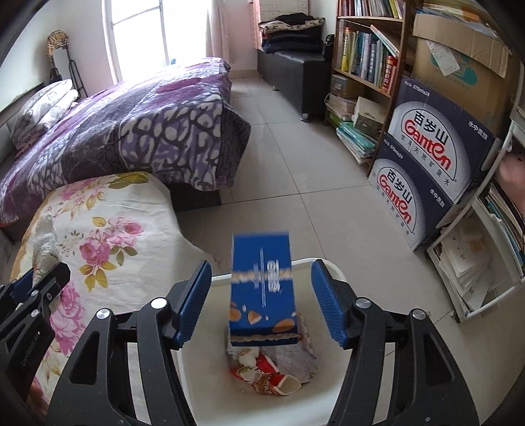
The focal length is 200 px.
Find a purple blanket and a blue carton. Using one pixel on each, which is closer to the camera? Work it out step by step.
Purple blanket: at (174, 126), depth ≈ 42.6 cm
Blue carton: at (263, 314), depth ≈ 10.3 cm
Depths: 10.3 < 42.6
Closer to the camera: blue carton
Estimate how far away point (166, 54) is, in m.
1.631
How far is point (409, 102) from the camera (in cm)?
43.5
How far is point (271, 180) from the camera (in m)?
0.774
